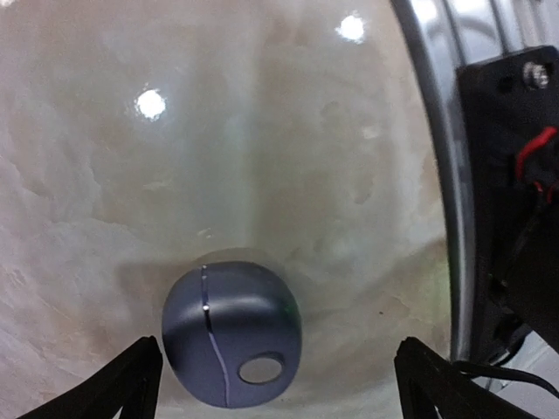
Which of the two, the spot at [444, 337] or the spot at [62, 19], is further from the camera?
The spot at [444, 337]
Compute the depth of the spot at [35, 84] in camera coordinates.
2.7 inches
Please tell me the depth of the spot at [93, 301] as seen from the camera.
3.9 inches
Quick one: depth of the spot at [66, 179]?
3.2 inches
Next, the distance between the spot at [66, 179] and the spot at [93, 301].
2.0 inches
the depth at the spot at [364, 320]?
4.8 inches
